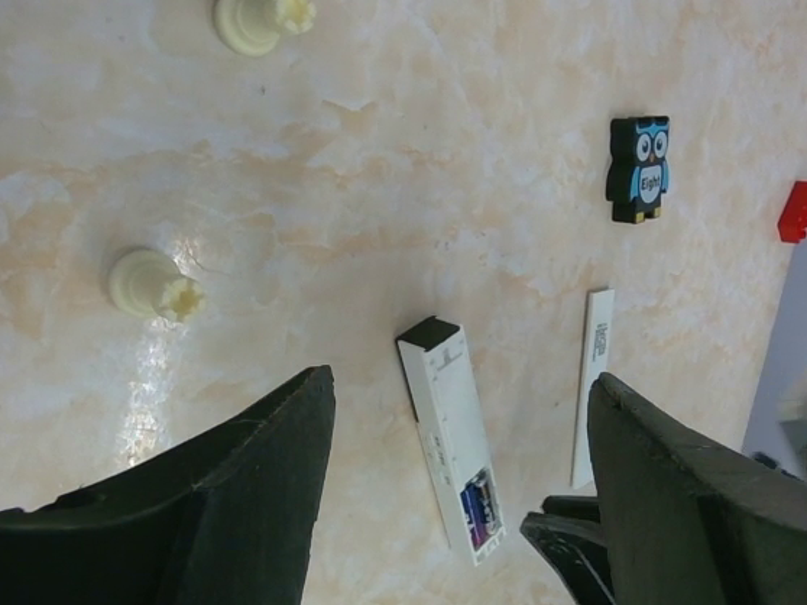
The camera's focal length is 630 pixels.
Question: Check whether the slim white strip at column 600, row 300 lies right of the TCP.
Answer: Yep.

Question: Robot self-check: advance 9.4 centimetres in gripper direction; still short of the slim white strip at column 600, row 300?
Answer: Yep.

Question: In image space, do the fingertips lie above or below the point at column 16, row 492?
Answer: Above.

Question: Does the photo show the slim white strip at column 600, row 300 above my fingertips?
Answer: Yep.

